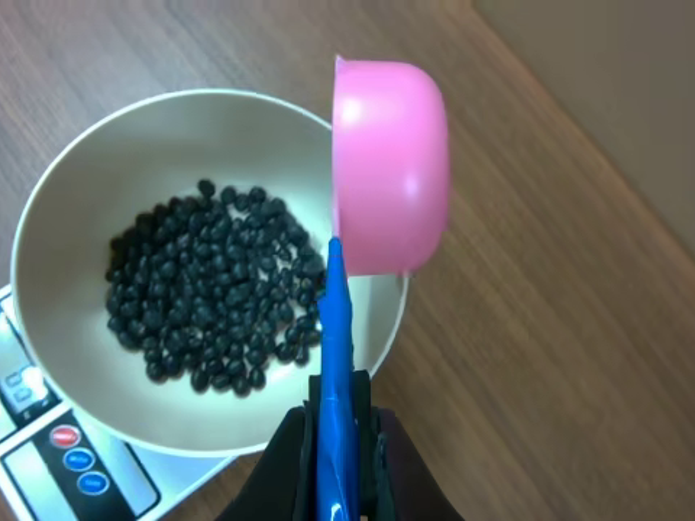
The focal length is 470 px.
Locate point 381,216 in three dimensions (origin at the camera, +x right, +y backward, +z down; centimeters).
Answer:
(1.0, -13.8, -1.3)

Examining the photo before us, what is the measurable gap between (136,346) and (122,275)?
38mm

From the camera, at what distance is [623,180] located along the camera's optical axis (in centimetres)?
39.6

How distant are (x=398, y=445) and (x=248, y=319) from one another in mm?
188

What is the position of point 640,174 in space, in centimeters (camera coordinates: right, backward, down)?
(24.3, -38.7, -7.1)

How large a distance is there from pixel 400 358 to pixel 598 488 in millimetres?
158

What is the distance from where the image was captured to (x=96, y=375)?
20.6 cm

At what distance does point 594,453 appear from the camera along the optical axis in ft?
1.041

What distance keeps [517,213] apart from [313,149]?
19.5 cm

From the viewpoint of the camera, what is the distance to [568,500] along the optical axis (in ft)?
0.997

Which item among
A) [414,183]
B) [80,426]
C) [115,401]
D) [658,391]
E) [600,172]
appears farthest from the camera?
[600,172]

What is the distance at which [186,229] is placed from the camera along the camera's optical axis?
0.857ft

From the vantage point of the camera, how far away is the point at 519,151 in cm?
38.4

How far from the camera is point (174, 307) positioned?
0.809 ft

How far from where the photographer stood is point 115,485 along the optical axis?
240 millimetres

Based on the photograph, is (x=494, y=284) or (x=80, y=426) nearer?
(x=80, y=426)

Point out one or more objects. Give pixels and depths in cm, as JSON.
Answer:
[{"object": "pink scoop", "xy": [391, 159], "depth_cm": 13.4}, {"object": "white bowl", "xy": [60, 216], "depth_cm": 21.0}]

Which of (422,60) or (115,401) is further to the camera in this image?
(422,60)
